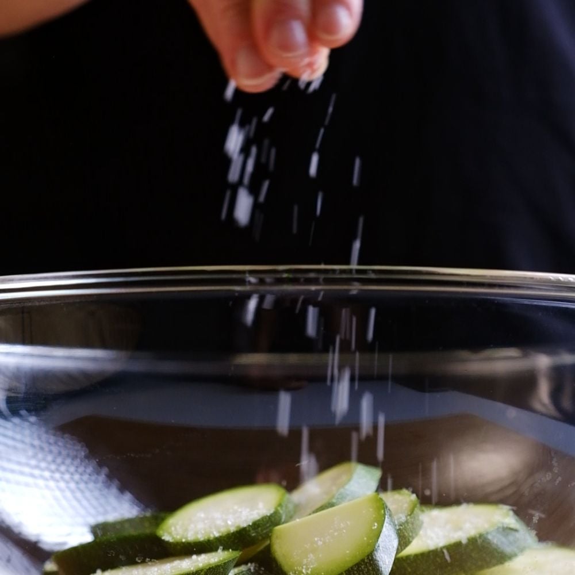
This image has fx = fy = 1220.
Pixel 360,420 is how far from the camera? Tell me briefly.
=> Relative to the camera, pixel 360,420 sits at a depth of 46.2 centimeters.
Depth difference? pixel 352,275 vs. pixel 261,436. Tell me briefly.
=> Depth-wise, pixel 352,275 exceeds pixel 261,436 by 7.8 centimeters.
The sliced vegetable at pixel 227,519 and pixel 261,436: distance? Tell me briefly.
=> The 3D distance between the sliced vegetable at pixel 227,519 and pixel 261,436 comes to 4.9 centimeters.
